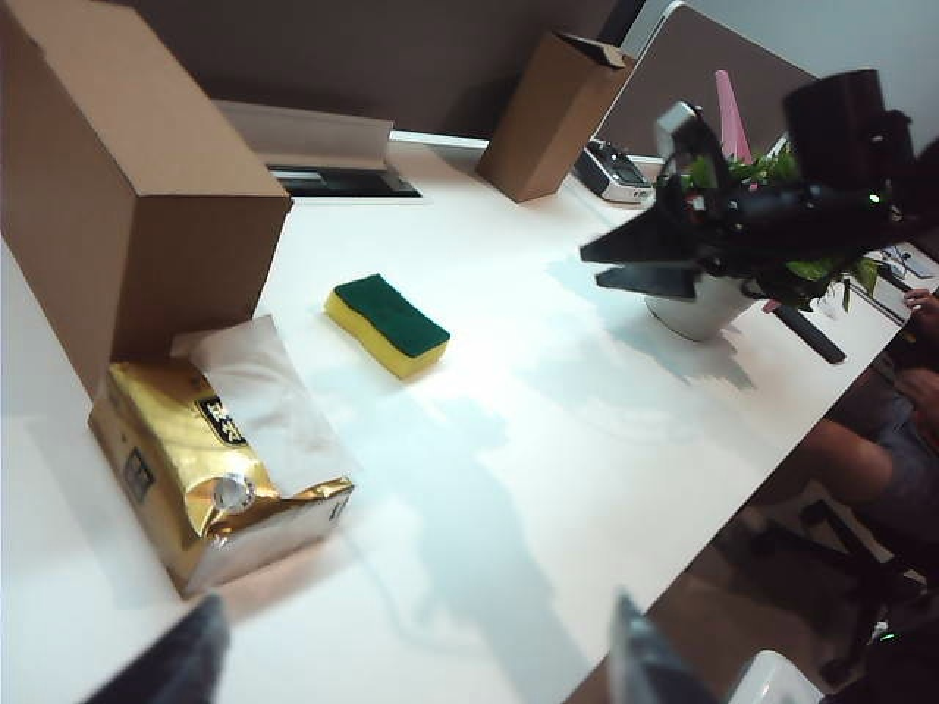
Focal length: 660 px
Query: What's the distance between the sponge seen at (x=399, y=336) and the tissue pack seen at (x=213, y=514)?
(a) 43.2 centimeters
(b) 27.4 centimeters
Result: (b)
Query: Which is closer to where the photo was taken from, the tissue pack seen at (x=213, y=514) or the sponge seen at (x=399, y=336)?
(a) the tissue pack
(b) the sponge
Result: (a)
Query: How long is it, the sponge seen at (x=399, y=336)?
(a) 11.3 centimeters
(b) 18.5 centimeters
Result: (a)
